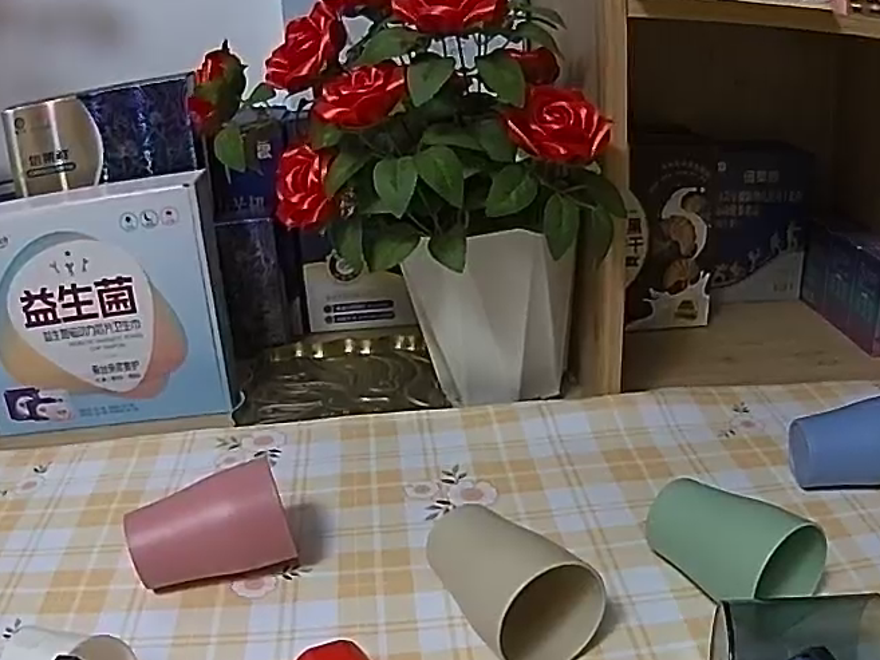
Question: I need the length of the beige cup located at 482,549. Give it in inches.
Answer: 4.5 in

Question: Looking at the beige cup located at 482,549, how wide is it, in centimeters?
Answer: 6.2 cm

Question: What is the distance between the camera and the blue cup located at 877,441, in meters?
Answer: 0.568 m

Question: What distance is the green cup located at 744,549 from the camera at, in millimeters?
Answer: 446 mm

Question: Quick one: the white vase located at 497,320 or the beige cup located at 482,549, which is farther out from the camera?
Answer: the white vase

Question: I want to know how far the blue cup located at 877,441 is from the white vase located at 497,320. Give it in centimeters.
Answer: 33.5 cm

